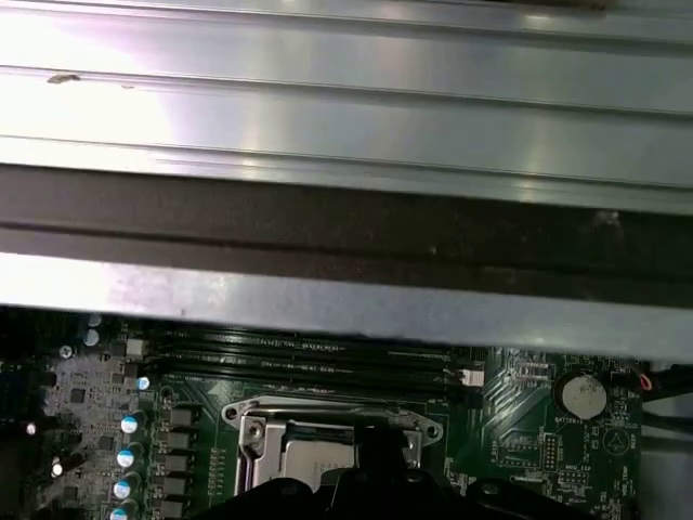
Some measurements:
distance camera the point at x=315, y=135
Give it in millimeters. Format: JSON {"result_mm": 231}
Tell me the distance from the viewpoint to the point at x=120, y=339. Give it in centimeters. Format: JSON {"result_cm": 20.4}
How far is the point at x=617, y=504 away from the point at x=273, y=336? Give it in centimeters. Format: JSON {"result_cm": 17.5}
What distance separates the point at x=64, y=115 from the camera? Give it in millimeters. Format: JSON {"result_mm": 235}
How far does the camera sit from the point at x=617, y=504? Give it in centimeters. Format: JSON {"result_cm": 19.4}
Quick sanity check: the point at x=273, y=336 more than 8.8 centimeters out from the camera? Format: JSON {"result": true}
